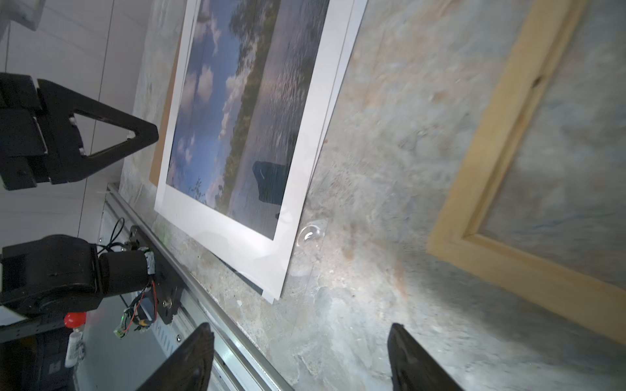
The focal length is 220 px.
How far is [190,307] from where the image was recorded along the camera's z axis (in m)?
0.310

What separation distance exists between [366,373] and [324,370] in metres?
0.039

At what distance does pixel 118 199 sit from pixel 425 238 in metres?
0.616

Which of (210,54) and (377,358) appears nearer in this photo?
(377,358)

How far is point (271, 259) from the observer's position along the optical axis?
0.228 metres

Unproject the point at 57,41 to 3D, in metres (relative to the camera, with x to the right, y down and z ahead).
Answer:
(-0.468, -0.308, 0.421)

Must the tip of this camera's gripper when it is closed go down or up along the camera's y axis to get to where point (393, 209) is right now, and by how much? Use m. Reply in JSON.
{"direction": "up", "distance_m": 0.052}

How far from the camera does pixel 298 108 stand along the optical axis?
0.217 meters

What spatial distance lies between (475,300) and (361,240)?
0.079 meters

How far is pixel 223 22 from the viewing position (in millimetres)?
292

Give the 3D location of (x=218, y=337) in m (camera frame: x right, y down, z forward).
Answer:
(-0.104, 0.145, 0.271)

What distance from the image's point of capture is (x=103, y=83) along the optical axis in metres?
0.485

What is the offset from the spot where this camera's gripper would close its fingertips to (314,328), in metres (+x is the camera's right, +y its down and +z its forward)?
(0.012, 0.049, 0.104)

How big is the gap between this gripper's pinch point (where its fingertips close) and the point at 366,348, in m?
0.105

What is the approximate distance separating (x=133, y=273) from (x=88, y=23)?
19.19 inches

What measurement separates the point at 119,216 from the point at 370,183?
1.843 feet

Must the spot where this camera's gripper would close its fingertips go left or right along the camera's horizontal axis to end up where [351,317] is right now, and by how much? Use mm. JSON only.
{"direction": "right", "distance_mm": 41}

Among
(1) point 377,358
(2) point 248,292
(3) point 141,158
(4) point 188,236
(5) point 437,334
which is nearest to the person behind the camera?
(5) point 437,334

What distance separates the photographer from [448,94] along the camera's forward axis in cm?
14.6

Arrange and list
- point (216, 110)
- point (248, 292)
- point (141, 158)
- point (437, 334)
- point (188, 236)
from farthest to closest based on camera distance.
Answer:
point (141, 158)
point (188, 236)
point (216, 110)
point (248, 292)
point (437, 334)

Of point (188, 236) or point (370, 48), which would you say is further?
point (188, 236)

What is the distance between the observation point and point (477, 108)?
0.453 feet

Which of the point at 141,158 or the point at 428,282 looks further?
the point at 141,158

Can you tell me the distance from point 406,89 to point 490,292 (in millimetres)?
138

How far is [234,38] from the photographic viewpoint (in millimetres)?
277

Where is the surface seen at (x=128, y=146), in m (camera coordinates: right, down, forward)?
(-0.173, -0.061, 0.218)

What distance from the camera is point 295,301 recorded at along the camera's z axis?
0.211 metres
